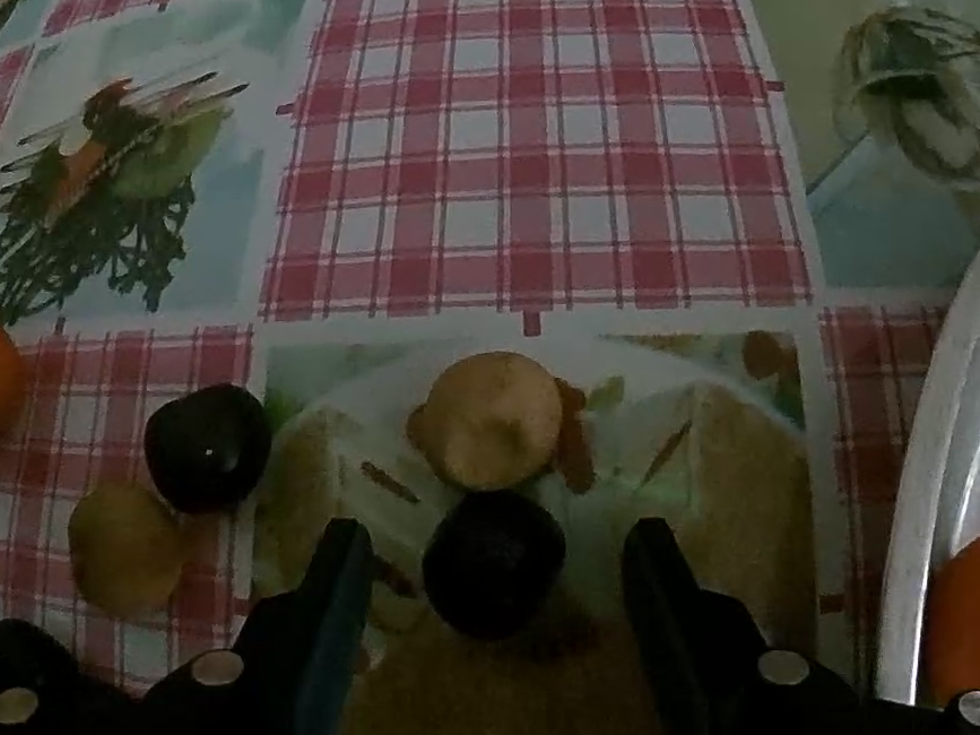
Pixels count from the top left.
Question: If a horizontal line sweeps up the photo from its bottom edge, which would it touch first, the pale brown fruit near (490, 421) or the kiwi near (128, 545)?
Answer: the kiwi

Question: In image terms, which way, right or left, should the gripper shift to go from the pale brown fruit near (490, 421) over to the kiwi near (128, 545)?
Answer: left

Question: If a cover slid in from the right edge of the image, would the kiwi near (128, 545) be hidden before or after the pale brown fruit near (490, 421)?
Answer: after

